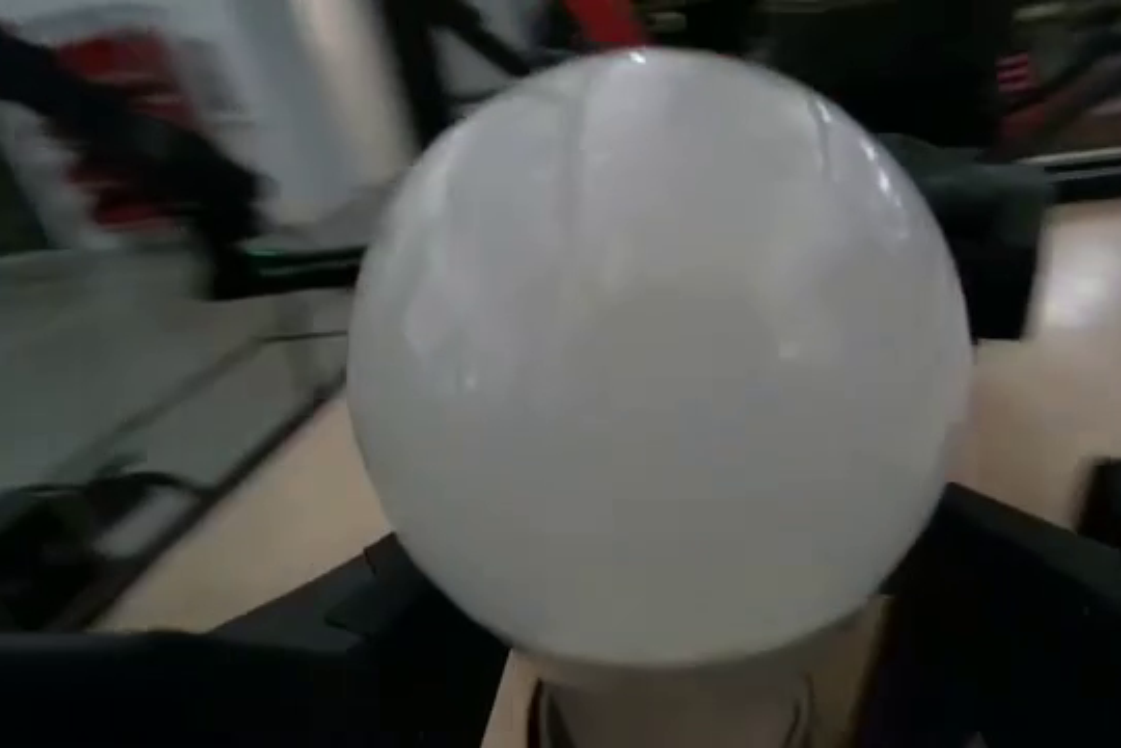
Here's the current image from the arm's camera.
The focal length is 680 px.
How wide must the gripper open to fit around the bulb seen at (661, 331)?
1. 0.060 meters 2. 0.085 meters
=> 1. 0.060 meters
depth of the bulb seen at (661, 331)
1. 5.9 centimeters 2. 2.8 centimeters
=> 1. 5.9 centimeters
